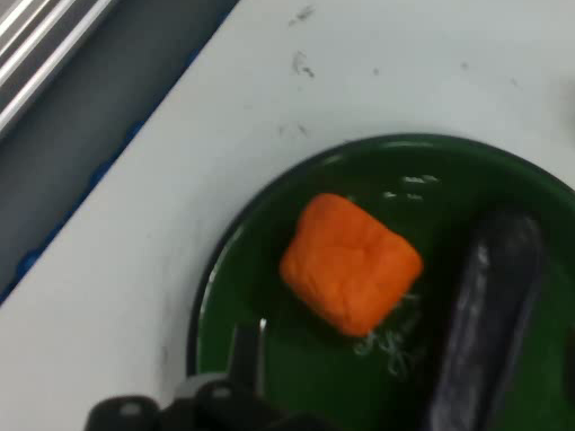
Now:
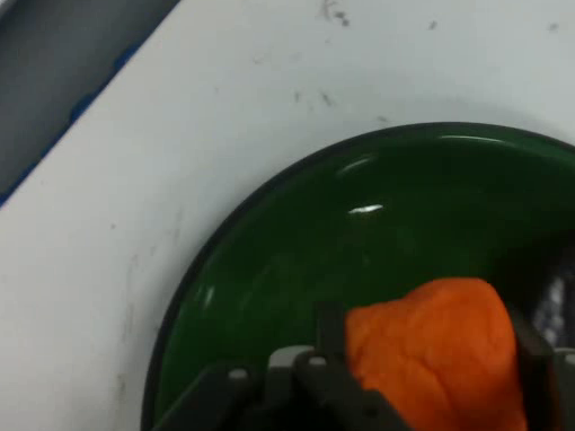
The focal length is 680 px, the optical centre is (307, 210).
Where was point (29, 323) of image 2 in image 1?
[90, 314]
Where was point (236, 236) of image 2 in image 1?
[244, 228]
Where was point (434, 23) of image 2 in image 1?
[377, 70]
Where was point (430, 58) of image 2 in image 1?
[376, 94]
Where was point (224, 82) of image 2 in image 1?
[225, 125]
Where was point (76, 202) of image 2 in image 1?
[119, 222]
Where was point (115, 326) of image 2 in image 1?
[156, 310]
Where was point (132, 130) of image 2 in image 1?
[158, 165]
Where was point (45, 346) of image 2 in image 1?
[103, 331]
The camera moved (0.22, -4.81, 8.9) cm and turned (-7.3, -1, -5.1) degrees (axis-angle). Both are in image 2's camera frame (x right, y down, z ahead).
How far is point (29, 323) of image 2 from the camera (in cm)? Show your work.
Match in image 1: (90, 314)
Lens distortion: small
Without the rotation = (90, 314) rotated by (7.3, 1, 5.1) degrees = (101, 208)
Disparity in y = 208 - 323 = -115 px
Pixels from centre = 208 - 210 = -2 px
Depth = (focal length * move down - pixels from centre * move ahead) / disparity = (680 * (-4.81) - (-2) * 8.9) / (-115) = (-3270.8 - (-17.8)) / (-115) = -3253 / (-115) = 28.3 cm
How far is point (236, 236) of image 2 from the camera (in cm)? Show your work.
Match in image 1: (244, 228)
Lens distortion: small
Without the rotation = (244, 228) rotated by (7.3, 1, 5.1) degrees = (258, 136)
Disparity in y = 136 - 236 = -100 px
Pixels from centre = 136 - 210 = -74 px
Depth = (focal length * move down - pixels from centre * move ahead) / disparity = (680 * (-4.81) - (-74) * 8.9) / (-100) = (-3270.8 - (-658.6)) / (-100) = -2612.2 / (-100) = 26.1 cm
